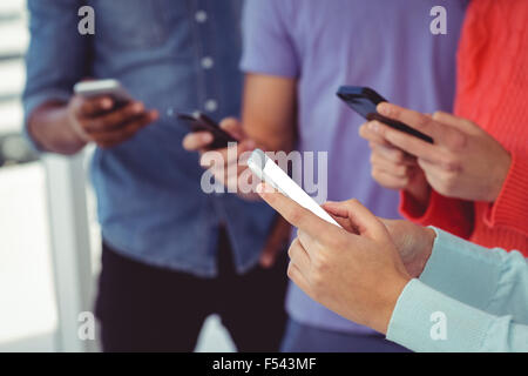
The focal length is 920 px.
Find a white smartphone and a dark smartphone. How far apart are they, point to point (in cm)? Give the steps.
White smartphone: at (284, 183), depth ~ 92.8 cm
Dark smartphone: at (369, 108), depth ~ 115.8 cm
Difference across the image ~ 14.7 cm
Depth difference = 115.8 - 92.8 = 23.0 cm
Distance = sqrt(difference across the image**2 + depth difference**2) = sqrt(14.7**2 + 23.0**2) = 27.3 cm
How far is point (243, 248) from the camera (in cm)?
158.7
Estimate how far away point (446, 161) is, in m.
1.134
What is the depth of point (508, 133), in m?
1.153
